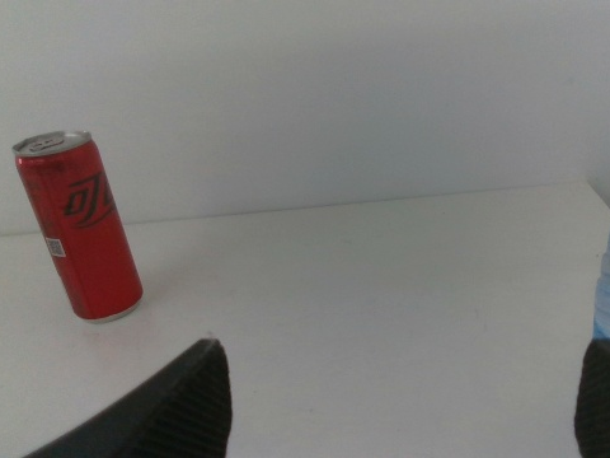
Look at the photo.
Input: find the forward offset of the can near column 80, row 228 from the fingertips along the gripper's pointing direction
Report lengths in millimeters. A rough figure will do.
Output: 307 mm
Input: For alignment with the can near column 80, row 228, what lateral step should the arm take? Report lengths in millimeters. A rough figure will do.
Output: 228 mm left
